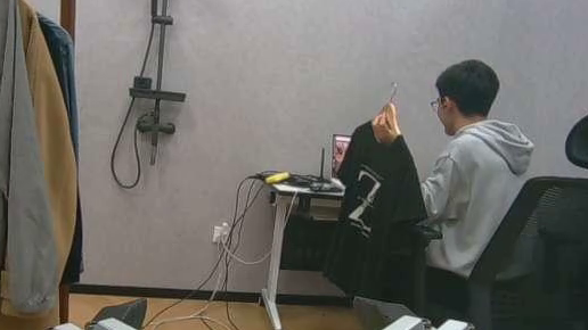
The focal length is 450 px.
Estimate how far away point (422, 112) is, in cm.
250.7
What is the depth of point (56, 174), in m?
0.985
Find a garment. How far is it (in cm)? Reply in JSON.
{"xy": [471, 189], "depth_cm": 148.4}
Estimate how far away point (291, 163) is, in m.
2.484
